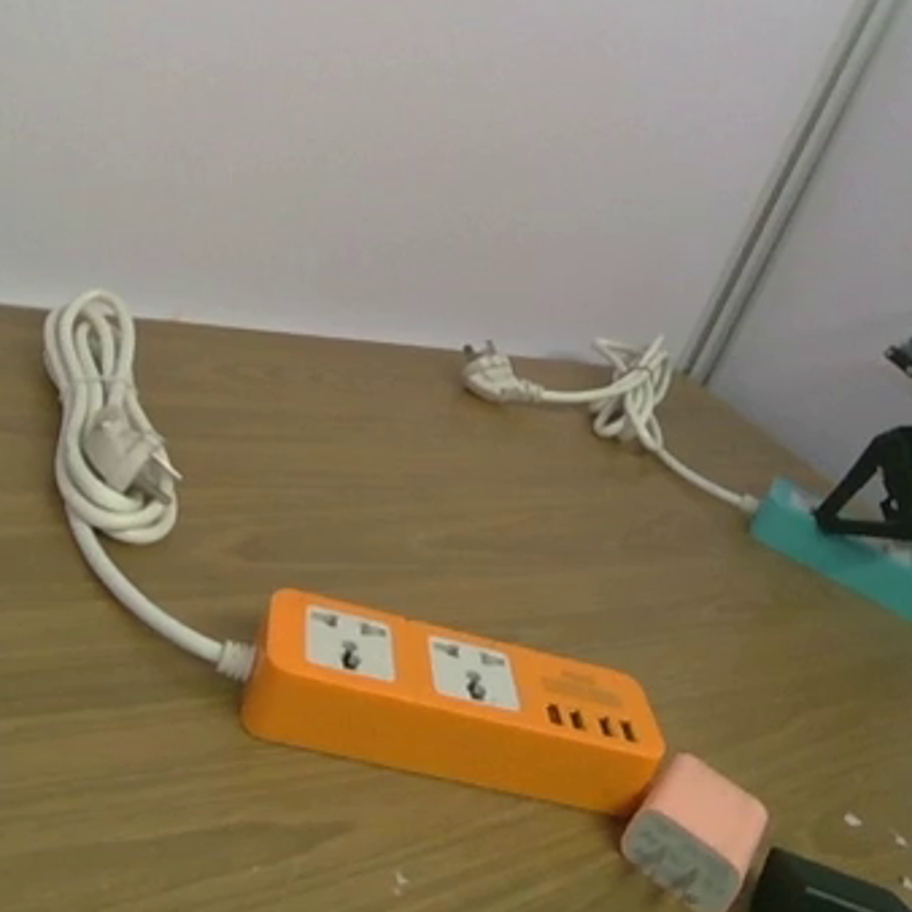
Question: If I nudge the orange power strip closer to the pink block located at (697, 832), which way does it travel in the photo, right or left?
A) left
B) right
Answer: B)

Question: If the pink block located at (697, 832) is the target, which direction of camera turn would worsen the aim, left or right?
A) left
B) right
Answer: A)

